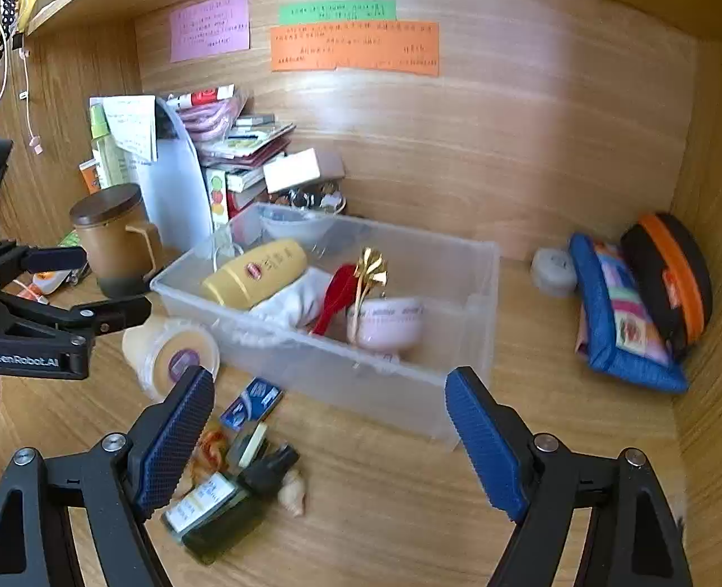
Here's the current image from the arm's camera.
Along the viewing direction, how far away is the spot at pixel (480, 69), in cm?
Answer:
About 29.7 cm
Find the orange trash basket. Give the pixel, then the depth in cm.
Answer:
No orange trash basket in this image
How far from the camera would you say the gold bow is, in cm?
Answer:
About 25.8 cm
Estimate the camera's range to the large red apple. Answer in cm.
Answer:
Not in this picture
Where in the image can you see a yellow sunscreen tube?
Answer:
(257, 272)
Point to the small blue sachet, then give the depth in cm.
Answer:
(252, 403), 24.1 cm
